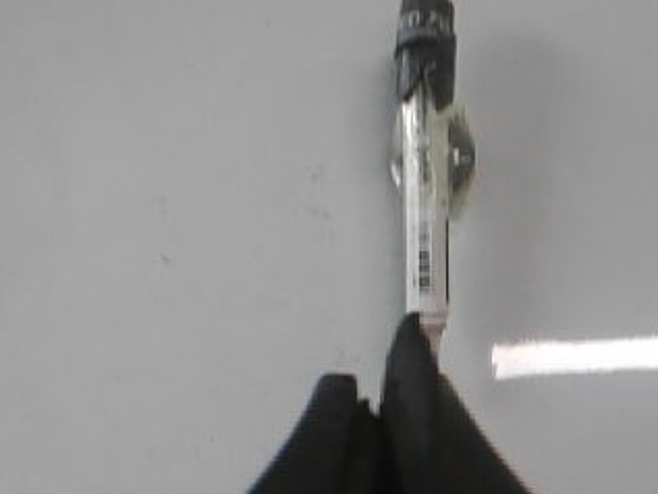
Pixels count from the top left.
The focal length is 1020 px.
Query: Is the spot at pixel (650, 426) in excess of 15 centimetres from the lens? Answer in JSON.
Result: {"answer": true}
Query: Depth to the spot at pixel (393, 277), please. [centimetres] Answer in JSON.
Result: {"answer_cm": 35.9}
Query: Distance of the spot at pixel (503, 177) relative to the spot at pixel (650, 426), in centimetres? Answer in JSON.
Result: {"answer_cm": 9.9}
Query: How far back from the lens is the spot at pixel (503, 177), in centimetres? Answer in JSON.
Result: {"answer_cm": 36.1}
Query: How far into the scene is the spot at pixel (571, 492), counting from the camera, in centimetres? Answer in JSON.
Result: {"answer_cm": 34.0}
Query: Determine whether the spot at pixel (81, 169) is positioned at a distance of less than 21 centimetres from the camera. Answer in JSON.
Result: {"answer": false}
